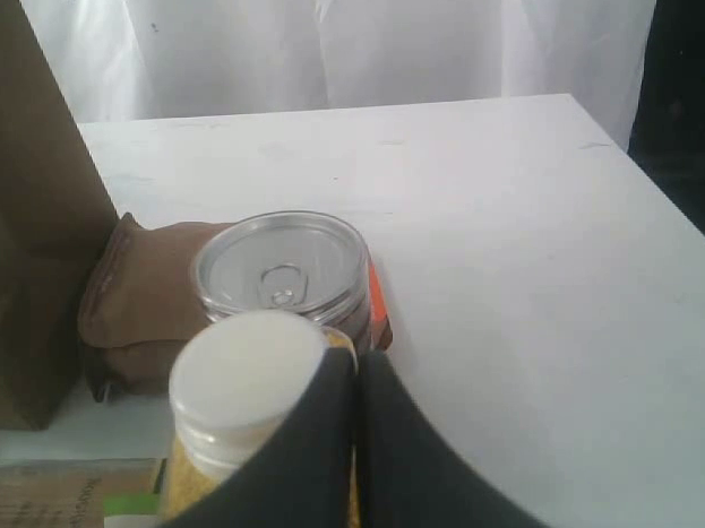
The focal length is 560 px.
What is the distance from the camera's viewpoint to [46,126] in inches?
12.03

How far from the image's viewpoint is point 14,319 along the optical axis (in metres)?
0.29

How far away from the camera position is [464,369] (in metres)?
0.33

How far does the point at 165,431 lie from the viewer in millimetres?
305

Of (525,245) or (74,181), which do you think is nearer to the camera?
(74,181)

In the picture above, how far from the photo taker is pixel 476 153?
0.56 m

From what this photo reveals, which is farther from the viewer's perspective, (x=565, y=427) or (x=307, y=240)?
(x=565, y=427)

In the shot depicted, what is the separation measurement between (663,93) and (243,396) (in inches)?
53.45

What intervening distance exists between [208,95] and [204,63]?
1.68 inches

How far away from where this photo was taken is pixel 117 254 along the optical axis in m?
0.34

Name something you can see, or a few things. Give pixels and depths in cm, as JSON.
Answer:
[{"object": "bottle", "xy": [248, 380], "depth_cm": 12.1}]

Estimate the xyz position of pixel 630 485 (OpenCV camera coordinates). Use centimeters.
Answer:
(12.8, 10.2, 26.2)

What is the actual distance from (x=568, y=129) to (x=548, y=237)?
0.715 feet

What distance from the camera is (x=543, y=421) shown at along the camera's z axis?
0.29m

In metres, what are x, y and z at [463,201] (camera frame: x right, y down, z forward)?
(0.097, -0.055, 0.486)

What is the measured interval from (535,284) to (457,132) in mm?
274

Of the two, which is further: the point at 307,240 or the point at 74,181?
the point at 74,181

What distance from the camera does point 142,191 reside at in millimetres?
547
